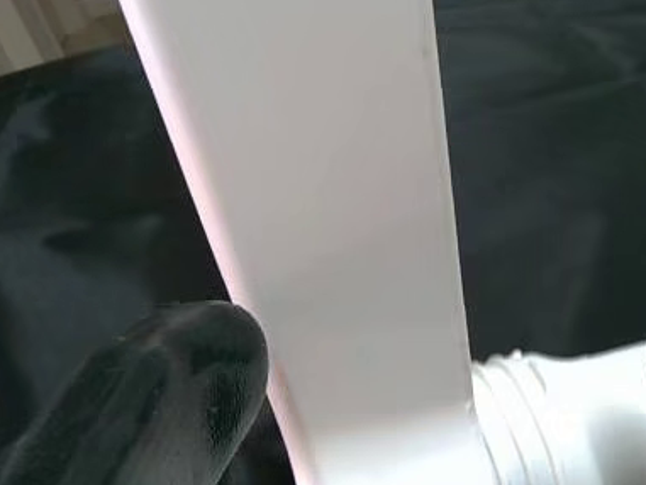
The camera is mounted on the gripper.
> Report the depth value at the white tabletop near (295, 212). (Unit: centimeters)
9.4 cm
> The surface at (345, 472) is how far from the surface at (253, 134) in centimeters?
6.4 cm
> I want to know how far the surface at (375, 317) is from the camera. (Unit: centimeters)
10.5 cm
> How far off is the surface at (309, 212) from whoever took this picture in centimeters?
9.4 cm
> What depth would a depth sensor at the camera report for the surface at (92, 426) in centimeters?
6.5 cm
